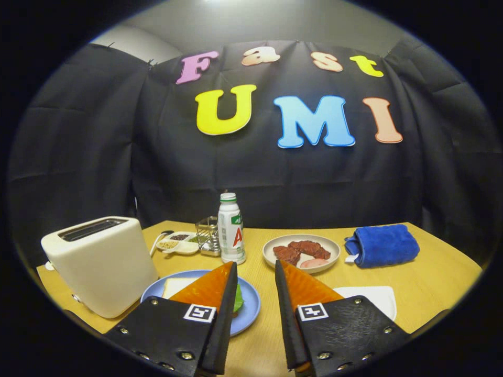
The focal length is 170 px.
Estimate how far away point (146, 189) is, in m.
0.794
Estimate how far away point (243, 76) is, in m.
0.669
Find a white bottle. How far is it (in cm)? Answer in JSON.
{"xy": [230, 230], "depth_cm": 38.1}
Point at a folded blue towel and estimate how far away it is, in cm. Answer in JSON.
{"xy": [382, 245], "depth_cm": 29.7}
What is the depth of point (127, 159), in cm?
73.6
